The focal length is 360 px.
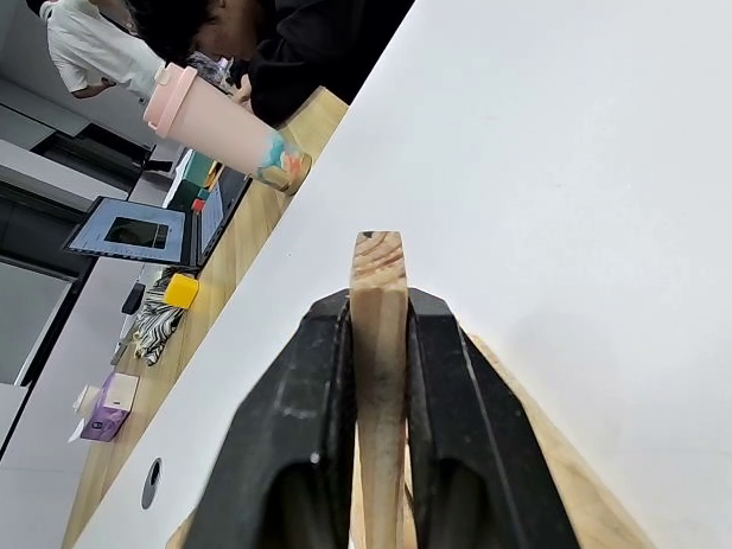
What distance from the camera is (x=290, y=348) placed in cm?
6.8

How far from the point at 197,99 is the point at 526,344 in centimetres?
43.2

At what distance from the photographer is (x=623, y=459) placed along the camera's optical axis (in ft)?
0.391

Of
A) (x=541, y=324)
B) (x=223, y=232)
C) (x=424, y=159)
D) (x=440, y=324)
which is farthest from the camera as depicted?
(x=223, y=232)

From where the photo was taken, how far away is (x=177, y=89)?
1.321 ft

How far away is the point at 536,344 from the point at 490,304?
0.033 metres

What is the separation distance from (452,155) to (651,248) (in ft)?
0.481

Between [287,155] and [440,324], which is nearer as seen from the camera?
[440,324]

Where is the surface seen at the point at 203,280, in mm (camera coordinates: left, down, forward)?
(330, 12, 741)

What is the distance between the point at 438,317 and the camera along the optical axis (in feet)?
0.250

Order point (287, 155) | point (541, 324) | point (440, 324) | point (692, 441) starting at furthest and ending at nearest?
point (287, 155) → point (541, 324) → point (692, 441) → point (440, 324)

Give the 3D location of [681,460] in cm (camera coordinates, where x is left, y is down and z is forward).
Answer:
(-9.9, 5.9, 10.8)

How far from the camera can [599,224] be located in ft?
0.520

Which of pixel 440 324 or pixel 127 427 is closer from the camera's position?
pixel 440 324

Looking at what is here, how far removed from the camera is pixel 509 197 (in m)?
0.202

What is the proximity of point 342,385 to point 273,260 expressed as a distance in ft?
1.252

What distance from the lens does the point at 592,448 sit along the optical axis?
0.127m

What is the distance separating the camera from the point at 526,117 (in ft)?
0.710

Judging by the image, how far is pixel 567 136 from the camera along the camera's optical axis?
18.9 centimetres

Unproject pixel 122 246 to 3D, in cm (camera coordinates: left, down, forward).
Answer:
(51.9, -6.0, 78.5)

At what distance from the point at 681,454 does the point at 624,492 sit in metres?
0.022

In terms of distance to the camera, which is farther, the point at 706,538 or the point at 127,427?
the point at 127,427

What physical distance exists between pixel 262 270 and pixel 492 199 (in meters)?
0.305
